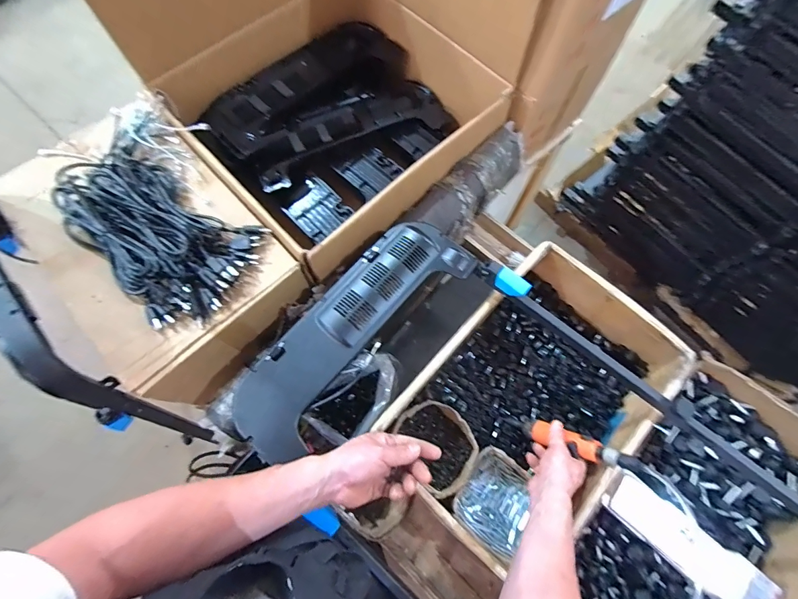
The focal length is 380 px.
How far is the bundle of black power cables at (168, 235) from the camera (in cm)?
67.2
